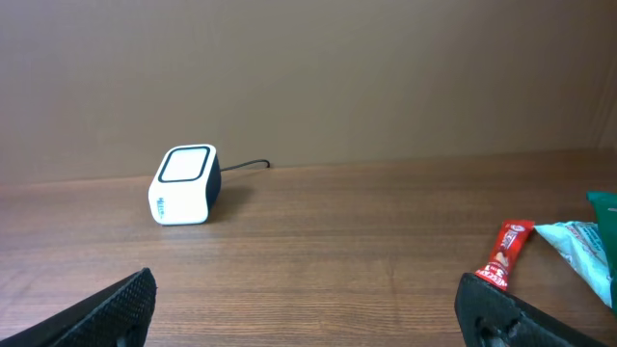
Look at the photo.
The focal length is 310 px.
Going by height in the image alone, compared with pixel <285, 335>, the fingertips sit higher.
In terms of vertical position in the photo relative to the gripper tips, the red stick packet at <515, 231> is further up.
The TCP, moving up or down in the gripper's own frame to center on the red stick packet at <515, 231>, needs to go 14.5 centimetres down.
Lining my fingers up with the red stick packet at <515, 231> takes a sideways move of 24.7 centimetres right.
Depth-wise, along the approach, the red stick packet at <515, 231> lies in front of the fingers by 23.5 centimetres.
